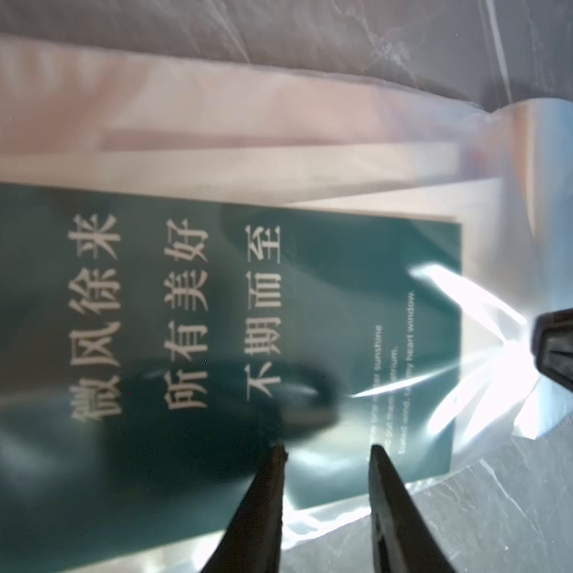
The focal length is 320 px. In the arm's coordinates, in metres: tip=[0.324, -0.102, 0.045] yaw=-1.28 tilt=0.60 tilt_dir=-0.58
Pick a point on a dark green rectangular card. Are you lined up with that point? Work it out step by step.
Dark green rectangular card: pixel (178, 322)
Going straight down, the gripper lands at: (307, 436)
Gap right in the picture: about -0.038 m
Gap up in the picture: about 0.040 m
Picture right, in the arm's axes = (cos(yaw), sin(yaw)) = (cos(-1.28), sin(-1.28)) = (0.287, -0.958)
Picture up, in the arm's axes = (-sin(yaw), cos(yaw)) = (0.958, 0.287)
Move = gap right * picture right + gap up * picture up = -0.038 * (0.287, -0.958) + 0.040 * (0.958, 0.287) = (0.027, 0.048) m
New position = tip + move = (0.324, -0.102) + (0.027, 0.048) = (0.351, -0.054) m
Distance to move = sqrt(0.027^2 + 0.048^2) = 0.055 m
Lined up (within 0.02 m)? 0.055 >= 0.02, so no
